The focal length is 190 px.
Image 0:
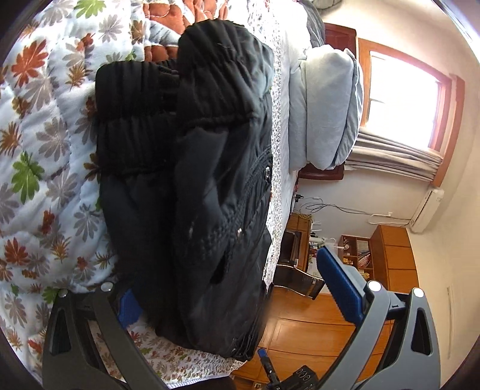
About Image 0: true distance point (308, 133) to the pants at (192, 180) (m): 1.047
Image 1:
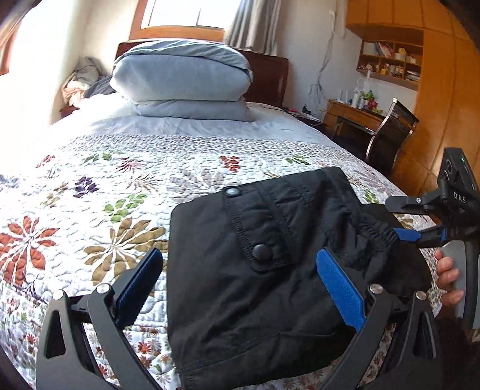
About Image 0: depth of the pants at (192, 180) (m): 0.053
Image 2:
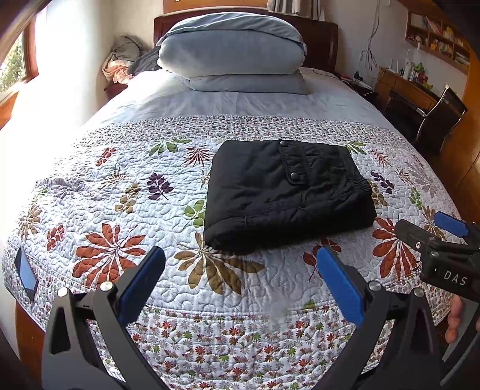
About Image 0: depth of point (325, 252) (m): 0.098
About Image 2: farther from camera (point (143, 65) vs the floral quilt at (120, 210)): point (143, 65)
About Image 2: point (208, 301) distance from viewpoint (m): 0.249
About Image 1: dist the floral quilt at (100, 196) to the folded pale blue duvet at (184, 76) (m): 0.732
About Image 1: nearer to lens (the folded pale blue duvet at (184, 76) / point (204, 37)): folded pale blue duvet at (184, 76)
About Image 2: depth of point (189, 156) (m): 0.499
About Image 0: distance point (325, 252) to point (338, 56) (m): 0.956
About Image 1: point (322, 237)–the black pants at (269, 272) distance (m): 0.073
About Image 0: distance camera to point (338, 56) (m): 0.590
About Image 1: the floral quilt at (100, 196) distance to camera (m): 0.300
